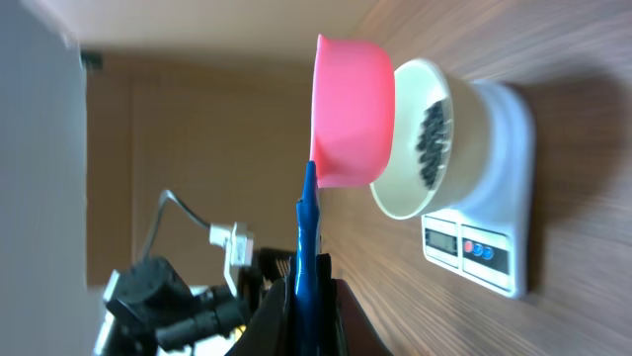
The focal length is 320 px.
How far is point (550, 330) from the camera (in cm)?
27.8
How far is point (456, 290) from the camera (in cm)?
39.8
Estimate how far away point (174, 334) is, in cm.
35.9
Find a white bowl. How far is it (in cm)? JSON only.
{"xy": [431, 201], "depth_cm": 29.1}
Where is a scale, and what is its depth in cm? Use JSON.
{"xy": [475, 232], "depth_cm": 34.2}
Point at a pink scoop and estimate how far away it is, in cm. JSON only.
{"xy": [354, 78], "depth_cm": 13.5}
